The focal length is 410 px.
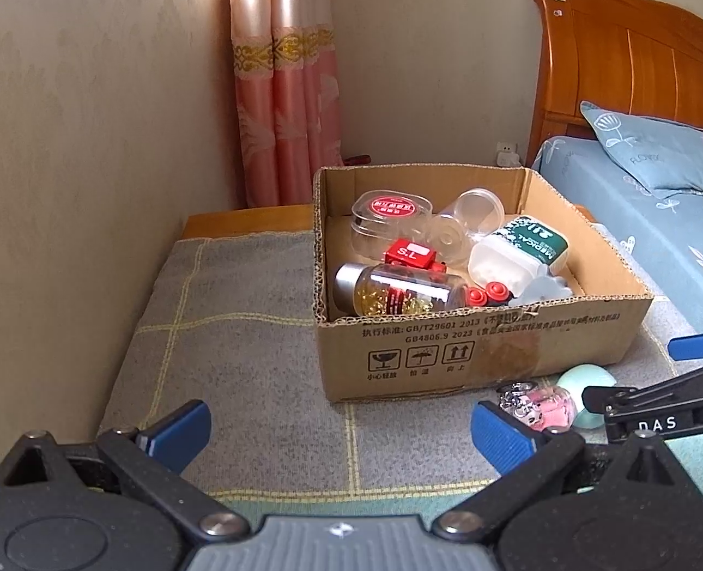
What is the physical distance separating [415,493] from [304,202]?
657mm

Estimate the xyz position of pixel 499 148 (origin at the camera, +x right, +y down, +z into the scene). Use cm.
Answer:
(56.4, -52.7, 142.1)

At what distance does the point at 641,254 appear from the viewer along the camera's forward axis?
760 millimetres

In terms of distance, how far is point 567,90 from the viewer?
109.8 centimetres

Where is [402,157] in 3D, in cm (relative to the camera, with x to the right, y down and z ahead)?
(18.9, -47.1, 143.3)

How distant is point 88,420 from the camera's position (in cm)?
24.6

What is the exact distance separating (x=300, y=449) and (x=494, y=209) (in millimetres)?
293

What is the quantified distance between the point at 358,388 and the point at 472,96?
1.342m

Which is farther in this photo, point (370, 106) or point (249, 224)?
point (370, 106)

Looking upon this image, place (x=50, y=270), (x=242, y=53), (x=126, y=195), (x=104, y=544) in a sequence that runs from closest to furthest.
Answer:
(x=104, y=544) < (x=50, y=270) < (x=126, y=195) < (x=242, y=53)

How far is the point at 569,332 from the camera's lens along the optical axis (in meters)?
0.253

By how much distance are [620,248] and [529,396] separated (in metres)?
0.328

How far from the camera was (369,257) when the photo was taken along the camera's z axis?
382 millimetres

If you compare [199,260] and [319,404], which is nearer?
[319,404]

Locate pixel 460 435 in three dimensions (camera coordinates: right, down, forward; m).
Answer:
(0.074, 0.100, 0.252)

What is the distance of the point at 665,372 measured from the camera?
11.12 inches

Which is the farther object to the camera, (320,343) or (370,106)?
(370,106)

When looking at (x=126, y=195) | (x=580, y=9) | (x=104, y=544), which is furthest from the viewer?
(x=580, y=9)

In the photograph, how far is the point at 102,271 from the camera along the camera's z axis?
29.2 cm

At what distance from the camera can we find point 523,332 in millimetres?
246

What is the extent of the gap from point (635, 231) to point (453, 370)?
816 mm

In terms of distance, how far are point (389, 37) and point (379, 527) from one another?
1405mm

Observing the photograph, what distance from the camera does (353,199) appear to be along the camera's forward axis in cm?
44.2
